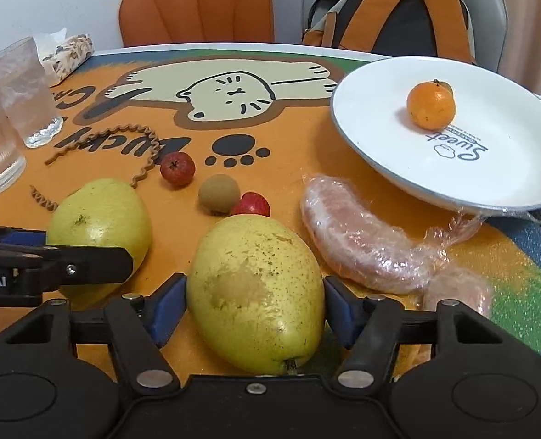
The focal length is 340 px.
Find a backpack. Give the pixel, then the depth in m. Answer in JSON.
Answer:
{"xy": [398, 15], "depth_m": 0.539}

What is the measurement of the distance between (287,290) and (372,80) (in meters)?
0.23

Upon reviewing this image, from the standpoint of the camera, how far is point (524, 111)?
236 mm

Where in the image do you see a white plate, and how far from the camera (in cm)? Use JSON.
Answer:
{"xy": [499, 166], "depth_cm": 22.5}

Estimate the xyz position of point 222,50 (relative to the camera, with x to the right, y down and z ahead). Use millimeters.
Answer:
(-68, -248, 456)

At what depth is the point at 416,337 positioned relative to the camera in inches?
3.45

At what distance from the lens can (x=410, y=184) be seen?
0.18 meters

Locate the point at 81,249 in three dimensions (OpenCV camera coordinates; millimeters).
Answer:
(-87, 15, 141)

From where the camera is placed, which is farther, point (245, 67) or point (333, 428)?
point (245, 67)

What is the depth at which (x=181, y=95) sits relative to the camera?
369 mm

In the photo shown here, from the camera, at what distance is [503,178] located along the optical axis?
21.6 centimetres

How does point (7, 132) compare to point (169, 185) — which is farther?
point (7, 132)

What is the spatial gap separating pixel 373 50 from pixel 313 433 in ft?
2.08

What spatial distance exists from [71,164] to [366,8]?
23.30 inches

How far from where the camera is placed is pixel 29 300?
10.3cm

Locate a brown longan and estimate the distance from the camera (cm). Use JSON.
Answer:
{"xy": [219, 194], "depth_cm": 22.4}

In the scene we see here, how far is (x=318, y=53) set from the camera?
1.334ft

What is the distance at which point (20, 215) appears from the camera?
0.26m

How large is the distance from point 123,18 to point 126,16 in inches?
0.43

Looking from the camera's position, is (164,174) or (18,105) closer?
(164,174)
